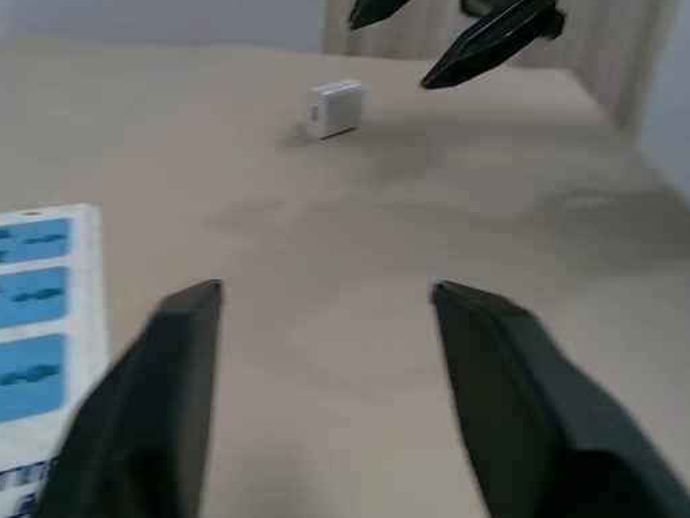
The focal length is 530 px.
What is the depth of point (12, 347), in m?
0.176
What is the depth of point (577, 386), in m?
0.069
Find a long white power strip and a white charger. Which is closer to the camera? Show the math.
Long white power strip: pixel (10, 352), depth ≈ 17.4 cm
White charger: pixel (333, 112), depth ≈ 40.7 cm
Compare the depths: 17.4 < 40.7
Closer: long white power strip
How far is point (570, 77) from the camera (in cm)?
60.4
